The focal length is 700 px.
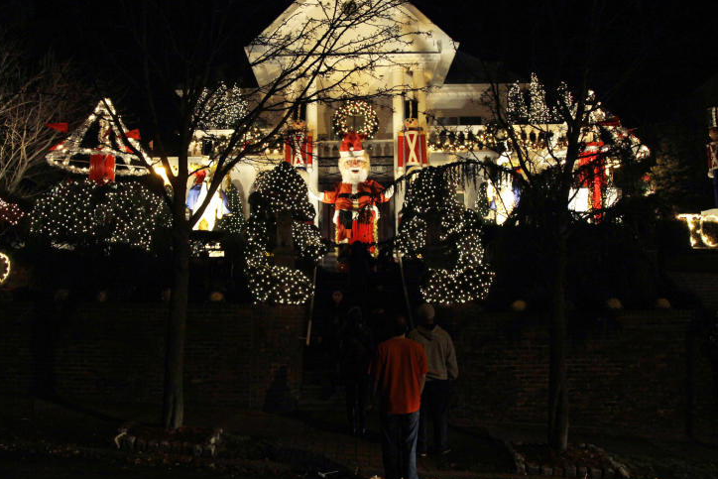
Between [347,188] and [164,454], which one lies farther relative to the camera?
[347,188]

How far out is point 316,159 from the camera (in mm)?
21641

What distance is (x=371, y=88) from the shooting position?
22.2 metres

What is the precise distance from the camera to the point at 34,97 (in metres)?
20.5

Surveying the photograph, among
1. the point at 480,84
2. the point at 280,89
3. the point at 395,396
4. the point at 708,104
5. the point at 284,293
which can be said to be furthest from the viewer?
the point at 708,104

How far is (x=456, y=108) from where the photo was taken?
23.6 metres

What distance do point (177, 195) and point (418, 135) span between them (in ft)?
39.6

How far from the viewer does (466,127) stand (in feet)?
69.8

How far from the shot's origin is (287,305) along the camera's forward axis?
11.7m

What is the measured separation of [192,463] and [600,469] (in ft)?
14.9

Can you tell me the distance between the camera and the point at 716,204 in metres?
20.5

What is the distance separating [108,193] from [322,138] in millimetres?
9225

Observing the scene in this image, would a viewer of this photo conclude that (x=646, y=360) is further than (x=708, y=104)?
No

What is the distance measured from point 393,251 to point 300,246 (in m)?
1.93

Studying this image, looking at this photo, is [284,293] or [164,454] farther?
[284,293]

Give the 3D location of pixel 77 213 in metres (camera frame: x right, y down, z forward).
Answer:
(-5.96, -0.55, 14.61)

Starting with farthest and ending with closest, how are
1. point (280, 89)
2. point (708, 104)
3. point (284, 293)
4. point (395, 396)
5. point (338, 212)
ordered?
1. point (708, 104)
2. point (338, 212)
3. point (284, 293)
4. point (280, 89)
5. point (395, 396)

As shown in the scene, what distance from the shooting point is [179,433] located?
8.49 metres

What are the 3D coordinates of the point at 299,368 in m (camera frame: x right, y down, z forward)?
(-0.96, 2.05, 11.16)

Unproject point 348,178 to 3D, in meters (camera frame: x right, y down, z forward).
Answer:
(-0.30, -1.76, 19.89)

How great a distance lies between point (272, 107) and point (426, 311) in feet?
12.3

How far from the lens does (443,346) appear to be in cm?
865

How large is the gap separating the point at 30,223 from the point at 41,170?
32.7 ft
